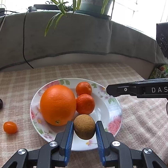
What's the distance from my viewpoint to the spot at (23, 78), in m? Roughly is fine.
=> 0.28 m
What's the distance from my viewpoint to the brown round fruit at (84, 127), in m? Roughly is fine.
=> 0.10 m
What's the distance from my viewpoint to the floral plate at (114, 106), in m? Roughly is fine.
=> 0.21 m
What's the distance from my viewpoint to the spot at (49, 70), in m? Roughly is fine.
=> 0.34 m
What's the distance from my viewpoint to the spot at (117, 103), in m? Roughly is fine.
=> 0.21 m
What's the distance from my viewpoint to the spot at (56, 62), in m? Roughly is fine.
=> 0.38 m
